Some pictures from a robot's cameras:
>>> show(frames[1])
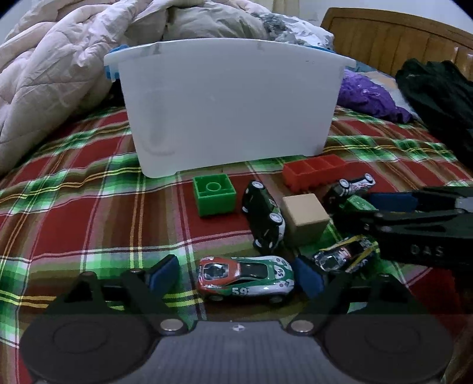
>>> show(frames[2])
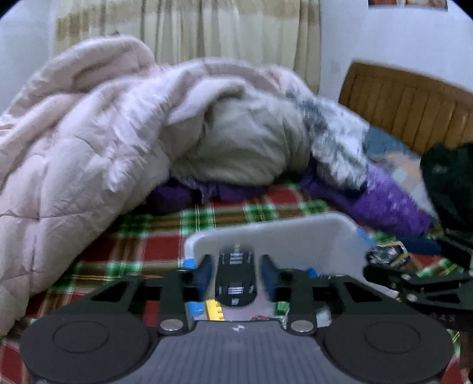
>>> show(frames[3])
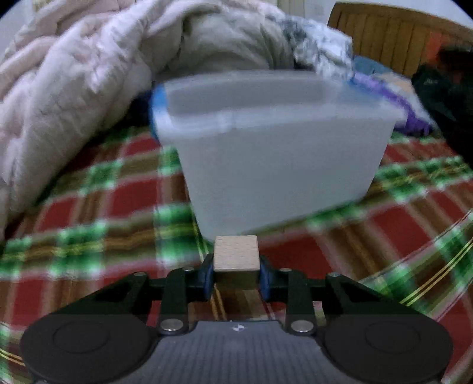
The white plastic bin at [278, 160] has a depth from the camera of 7.0in.
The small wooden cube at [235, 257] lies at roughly 5.1in from the camera.
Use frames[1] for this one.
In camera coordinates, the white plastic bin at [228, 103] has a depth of 7.6in.
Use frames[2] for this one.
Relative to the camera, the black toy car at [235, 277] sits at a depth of 4.9in.
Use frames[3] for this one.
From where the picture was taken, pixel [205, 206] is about 7.8in away.
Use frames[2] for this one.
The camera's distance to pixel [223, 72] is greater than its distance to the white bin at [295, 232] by 7.2in.
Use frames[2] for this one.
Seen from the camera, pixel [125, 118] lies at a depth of 15.8in.
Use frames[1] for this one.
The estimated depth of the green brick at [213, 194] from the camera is 7.1in.
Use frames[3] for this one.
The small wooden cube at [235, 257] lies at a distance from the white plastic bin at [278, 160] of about 3.6in.
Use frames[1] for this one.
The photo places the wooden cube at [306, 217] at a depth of 5.9in.
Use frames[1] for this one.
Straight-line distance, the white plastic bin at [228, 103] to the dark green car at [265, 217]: 4.6in.
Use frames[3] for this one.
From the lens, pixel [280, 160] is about 7.0in away.
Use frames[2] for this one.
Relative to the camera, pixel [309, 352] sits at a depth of 1.8in.
